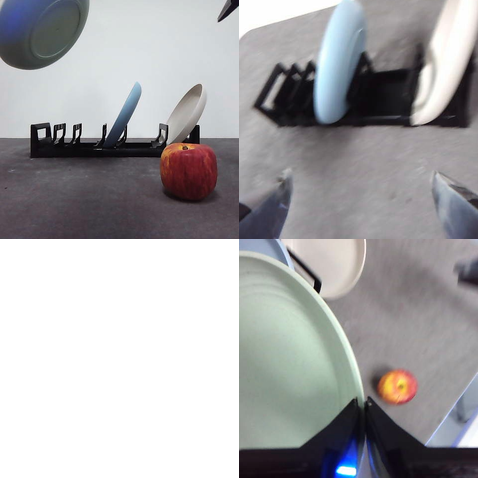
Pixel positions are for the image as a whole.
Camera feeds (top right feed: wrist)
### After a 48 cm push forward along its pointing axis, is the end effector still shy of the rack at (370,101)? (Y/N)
N

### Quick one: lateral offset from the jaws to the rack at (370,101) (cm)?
right by 1.4 cm

